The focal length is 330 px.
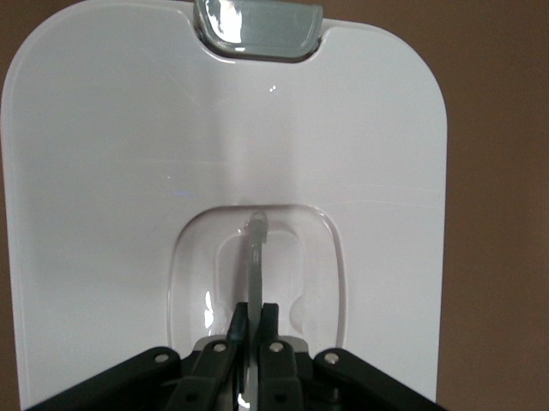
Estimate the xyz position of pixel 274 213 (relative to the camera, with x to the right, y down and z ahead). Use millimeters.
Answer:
(-2, 3, 206)

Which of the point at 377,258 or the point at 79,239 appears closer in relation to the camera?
the point at 79,239

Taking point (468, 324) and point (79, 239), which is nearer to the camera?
point (79, 239)

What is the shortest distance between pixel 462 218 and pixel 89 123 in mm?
394

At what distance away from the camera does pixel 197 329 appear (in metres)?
0.19

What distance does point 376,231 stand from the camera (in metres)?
0.22

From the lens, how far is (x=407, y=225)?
226mm

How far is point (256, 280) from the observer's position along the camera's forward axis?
0.524 ft

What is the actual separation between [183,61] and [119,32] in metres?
0.04

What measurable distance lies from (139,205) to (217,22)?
0.10 metres

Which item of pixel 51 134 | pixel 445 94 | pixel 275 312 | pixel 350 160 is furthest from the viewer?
pixel 445 94

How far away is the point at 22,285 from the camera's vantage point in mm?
181

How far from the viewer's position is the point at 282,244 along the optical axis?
209 millimetres

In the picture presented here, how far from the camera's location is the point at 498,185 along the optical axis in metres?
0.40

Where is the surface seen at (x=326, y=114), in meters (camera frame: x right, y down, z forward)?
(0.029, -0.056, 0.196)

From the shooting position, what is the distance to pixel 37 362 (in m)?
0.18

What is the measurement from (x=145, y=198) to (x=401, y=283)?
6.89 inches
